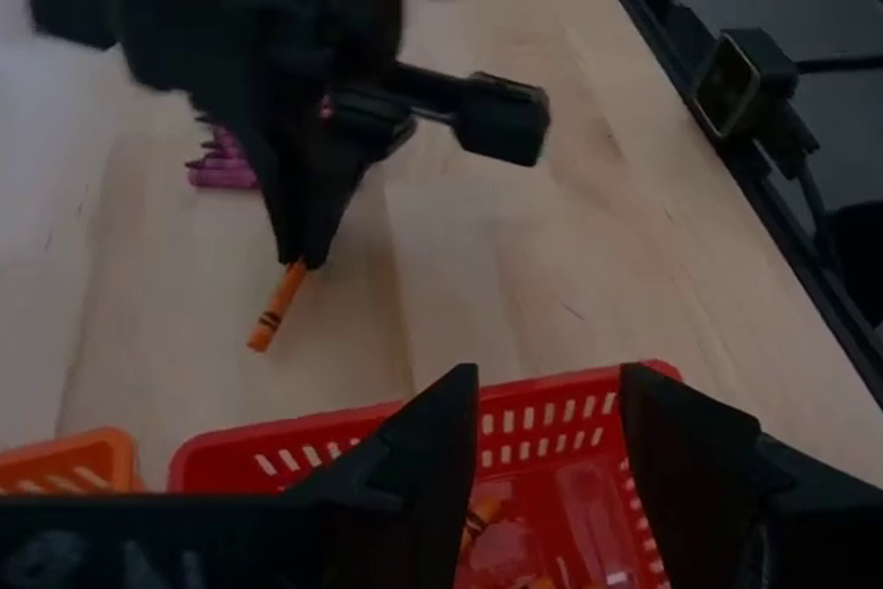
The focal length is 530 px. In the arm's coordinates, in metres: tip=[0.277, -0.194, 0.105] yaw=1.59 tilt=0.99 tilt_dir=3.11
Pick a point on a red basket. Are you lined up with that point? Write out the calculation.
Red basket: at (569, 534)
Going straight down, the gripper lands at: (515, 526)
Gap right in the image ≈ 0.020 m
Gap up in the image ≈ -0.002 m
Image right, in the arm's axes = (cos(yaw), sin(yaw)) = (cos(1.59), sin(1.59)) = (-0.019, 1.000)
Image up, in the arm's axes = (-sin(yaw), cos(yaw)) = (-1.000, -0.019)
Move = gap right · image right + gap up · image up = 0.020 · (-0.019, 1.000) + (-0.002) · (-1.000, -0.019) = (0.002, 0.020) m
Goal = tip + move = (0.277, -0.194) + (0.002, 0.020) = (0.279, -0.174) m
Distance to move = √(0.002² + 0.020²) = 0.02010 m
Lined up (within 0.02 m)? 0.02010 ≥ 0.02, so no
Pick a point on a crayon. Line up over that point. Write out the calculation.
Crayon: at (268, 321)
Going straight down, the gripper lands at: (515, 526)
Gap right in the image ≈ -0.107 m
Gap up in the image ≈ 0.077 m
Image right, in the arm's axes = (cos(yaw), sin(yaw)) = (cos(1.59), sin(1.59)) = (-0.019, 1.000)
Image up, in the arm's axes = (-sin(yaw), cos(yaw)) = (-1.000, -0.019)
Move = gap right · image right + gap up · image up = -0.107 · (-0.019, 1.000) + 0.077 · (-1.000, -0.019) = (-0.075, -0.108) m
Goal = tip + move = (0.277, -0.194) + (-0.075, -0.108) = (0.202, -0.302) m
Distance to move = √((-0.075)² + (-0.108)²) = 0.131 m
Already lined up (within 0.02 m)? 0.131 ≥ 0.02, so no
